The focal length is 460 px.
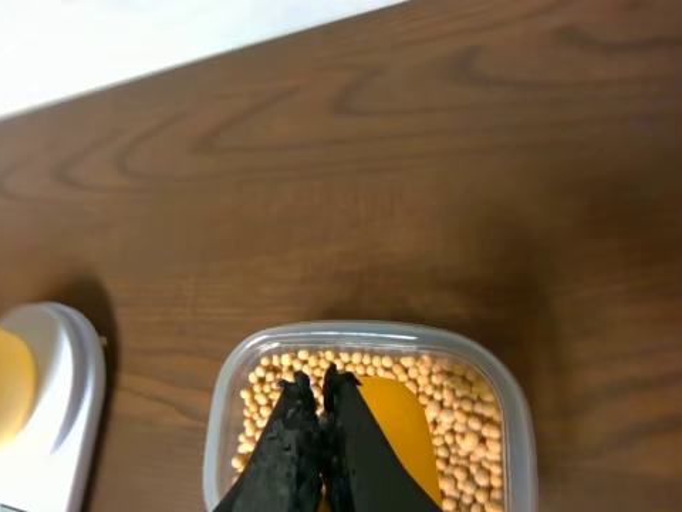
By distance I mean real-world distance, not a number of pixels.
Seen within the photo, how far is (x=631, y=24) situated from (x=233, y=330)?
13.74 inches

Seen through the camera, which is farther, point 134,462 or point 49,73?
point 49,73

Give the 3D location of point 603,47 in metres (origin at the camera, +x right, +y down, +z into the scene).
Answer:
(0.176, -0.141, 0.322)

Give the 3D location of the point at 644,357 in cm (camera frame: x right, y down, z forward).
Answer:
(16.1, 5.4, 25.7)

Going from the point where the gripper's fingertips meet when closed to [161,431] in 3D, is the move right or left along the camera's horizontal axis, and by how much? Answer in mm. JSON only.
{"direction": "left", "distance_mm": 130}

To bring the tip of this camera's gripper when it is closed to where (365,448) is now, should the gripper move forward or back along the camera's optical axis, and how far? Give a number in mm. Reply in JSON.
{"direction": "back", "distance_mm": 27}

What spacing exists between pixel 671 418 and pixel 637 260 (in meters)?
0.084

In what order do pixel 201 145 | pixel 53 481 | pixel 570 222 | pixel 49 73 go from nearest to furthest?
1. pixel 570 222
2. pixel 53 481
3. pixel 201 145
4. pixel 49 73

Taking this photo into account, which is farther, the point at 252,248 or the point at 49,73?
the point at 49,73

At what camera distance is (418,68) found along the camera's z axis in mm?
367

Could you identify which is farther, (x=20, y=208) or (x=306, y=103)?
(x=20, y=208)

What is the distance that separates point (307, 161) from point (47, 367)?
0.874 feet

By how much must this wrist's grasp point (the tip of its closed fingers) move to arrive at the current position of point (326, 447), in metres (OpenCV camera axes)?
(0.005, -0.004, -0.022)

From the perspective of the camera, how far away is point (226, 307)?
1.172 ft

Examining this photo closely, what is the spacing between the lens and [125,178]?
44.7cm

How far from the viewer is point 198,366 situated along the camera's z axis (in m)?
0.348

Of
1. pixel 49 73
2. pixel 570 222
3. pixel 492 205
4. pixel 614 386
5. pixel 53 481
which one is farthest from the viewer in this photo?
pixel 49 73

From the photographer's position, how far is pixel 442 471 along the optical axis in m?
0.226

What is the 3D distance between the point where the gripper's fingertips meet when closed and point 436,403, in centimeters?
15.7

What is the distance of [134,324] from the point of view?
383 millimetres

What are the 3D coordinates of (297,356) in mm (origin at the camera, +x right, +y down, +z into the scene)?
(-25, 57, 263)

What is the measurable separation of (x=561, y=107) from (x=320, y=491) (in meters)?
0.324

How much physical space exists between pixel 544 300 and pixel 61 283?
1.385ft

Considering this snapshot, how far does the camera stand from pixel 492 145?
326mm

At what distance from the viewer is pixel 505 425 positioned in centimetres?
20.4

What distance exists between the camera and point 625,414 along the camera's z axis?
0.252m

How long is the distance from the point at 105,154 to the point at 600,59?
451 mm
